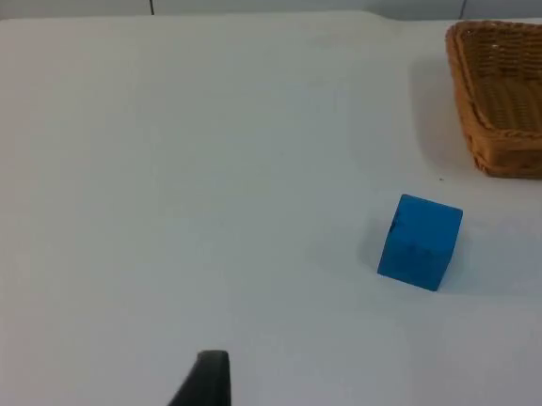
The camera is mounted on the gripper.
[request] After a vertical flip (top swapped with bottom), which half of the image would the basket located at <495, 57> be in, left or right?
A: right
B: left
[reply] A
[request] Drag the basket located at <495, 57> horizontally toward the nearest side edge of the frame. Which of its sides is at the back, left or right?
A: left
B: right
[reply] A
